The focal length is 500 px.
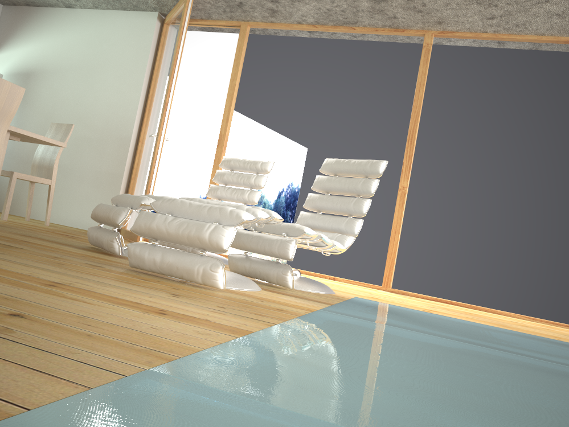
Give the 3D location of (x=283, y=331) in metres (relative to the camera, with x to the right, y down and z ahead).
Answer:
(0.00, 0.38, 1.62)

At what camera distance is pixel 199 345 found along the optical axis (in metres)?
1.22

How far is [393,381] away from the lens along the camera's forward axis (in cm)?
122

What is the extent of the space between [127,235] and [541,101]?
3.98 meters

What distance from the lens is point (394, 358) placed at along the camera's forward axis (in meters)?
1.51

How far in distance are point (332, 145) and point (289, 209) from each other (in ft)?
2.45

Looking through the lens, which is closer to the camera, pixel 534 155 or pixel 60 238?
pixel 60 238

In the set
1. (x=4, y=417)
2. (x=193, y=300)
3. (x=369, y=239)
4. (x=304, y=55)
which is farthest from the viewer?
(x=304, y=55)

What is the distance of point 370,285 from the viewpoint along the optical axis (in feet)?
15.0

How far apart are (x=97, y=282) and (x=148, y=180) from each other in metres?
2.82

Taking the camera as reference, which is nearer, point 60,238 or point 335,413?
point 335,413

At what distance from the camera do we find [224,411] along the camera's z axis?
0.82m

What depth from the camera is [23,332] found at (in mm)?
1049

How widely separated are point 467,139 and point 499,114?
0.35 m

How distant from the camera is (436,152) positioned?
179 inches

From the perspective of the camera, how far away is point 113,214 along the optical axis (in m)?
3.05

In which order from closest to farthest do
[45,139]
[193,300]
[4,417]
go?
1. [4,417]
2. [193,300]
3. [45,139]

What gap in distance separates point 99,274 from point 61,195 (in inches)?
149

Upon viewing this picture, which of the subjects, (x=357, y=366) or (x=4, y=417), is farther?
(x=357, y=366)

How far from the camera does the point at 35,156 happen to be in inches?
196

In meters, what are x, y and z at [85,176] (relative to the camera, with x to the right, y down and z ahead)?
(-2.15, -0.40, 5.45)

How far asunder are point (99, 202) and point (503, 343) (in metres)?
4.29

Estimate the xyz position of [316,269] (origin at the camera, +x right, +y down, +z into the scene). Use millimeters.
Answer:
(305, 527, 4762)
